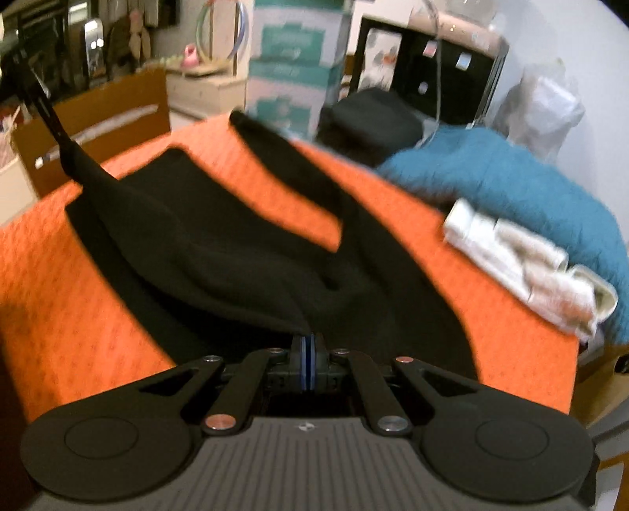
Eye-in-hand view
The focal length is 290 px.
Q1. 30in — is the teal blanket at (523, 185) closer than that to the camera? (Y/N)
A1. Y

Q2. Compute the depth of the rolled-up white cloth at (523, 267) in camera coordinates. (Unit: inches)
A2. about 12.0in

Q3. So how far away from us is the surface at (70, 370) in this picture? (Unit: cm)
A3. about 20.6cm

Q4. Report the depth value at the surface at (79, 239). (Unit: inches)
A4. about 12.1in

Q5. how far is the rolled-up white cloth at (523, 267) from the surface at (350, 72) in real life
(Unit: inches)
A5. about 22.5in

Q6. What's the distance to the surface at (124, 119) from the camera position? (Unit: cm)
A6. about 55.8cm

